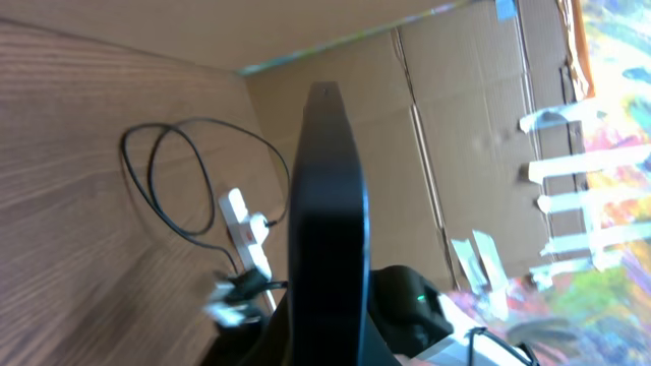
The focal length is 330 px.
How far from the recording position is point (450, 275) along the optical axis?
104.2cm

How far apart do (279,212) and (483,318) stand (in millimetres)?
758

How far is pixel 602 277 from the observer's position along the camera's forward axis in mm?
1013

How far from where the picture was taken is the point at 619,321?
104.9cm

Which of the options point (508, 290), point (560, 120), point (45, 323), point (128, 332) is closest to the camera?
point (45, 323)

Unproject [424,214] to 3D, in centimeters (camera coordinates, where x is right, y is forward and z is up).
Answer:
(29.6, 99.4, -9.2)

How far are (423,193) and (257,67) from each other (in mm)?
596

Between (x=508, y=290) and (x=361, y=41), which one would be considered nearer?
(x=361, y=41)

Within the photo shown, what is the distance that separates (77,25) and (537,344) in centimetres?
141.1

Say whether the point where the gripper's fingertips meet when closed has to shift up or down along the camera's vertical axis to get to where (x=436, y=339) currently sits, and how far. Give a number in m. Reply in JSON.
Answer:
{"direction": "down", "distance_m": 0.120}

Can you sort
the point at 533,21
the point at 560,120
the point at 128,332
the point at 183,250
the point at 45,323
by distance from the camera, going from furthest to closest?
1. the point at 560,120
2. the point at 533,21
3. the point at 183,250
4. the point at 128,332
5. the point at 45,323

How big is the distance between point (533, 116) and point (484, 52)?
224mm

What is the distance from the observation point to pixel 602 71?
0.86 meters

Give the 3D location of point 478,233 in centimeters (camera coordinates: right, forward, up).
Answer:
(46.2, 100.0, -15.1)

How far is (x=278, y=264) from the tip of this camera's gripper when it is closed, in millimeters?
747

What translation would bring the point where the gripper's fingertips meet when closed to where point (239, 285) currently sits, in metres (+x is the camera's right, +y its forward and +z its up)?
(-0.070, 0.173, -0.049)

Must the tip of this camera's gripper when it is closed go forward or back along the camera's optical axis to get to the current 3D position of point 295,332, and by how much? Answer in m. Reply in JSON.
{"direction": "back", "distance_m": 0.036}

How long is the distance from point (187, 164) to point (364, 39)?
23.42 inches

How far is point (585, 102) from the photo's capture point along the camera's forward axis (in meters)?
0.88

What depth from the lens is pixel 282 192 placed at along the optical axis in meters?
1.00

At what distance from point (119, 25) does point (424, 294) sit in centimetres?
46.3

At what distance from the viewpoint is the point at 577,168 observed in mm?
930

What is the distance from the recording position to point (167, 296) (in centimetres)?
40.7

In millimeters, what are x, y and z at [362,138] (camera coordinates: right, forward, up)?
(104, 950, 128)

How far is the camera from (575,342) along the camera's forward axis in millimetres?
1080

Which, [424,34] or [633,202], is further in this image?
[633,202]

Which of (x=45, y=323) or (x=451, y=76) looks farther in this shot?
(x=451, y=76)
